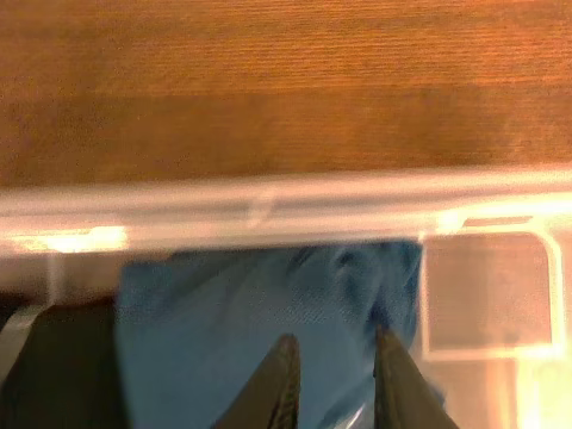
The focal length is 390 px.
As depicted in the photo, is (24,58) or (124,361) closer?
(124,361)

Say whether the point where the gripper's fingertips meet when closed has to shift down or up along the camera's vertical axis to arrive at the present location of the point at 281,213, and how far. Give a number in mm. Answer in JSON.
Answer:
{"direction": "up", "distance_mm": 35}

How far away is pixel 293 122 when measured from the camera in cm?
22.0

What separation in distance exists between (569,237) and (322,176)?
0.142 m

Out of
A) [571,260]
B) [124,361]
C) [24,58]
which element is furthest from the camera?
[24,58]

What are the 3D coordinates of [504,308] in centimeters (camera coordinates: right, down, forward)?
(12.1, 5.2, 20.3)

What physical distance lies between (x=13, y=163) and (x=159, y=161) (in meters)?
0.086

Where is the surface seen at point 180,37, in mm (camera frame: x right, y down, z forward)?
(-61, -103, 229)

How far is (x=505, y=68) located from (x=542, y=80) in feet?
0.072

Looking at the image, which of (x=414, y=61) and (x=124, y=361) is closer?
(x=124, y=361)

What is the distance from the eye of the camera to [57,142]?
0.775ft

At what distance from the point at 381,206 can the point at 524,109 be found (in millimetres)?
98

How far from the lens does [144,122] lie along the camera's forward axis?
0.230 m

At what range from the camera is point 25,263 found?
233 mm

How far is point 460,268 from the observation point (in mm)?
205

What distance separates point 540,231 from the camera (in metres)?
0.202

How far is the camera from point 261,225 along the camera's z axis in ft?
0.717

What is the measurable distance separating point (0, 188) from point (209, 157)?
123mm

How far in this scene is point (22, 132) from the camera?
0.239 meters

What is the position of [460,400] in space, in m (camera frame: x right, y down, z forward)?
(0.097, 0.103, 0.205)

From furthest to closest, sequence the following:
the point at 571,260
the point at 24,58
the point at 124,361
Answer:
1. the point at 24,58
2. the point at 571,260
3. the point at 124,361

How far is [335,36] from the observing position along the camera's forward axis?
219 mm

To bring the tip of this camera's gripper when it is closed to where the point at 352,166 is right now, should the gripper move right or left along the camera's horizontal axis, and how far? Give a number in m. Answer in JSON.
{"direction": "right", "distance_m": 0.029}

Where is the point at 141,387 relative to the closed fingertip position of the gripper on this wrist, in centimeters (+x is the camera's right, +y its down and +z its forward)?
(-7.1, 4.1, 8.0)

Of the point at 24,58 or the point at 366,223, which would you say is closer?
the point at 366,223

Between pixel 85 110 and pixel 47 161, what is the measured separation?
0.037 metres

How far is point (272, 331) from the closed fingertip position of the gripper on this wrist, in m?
0.088
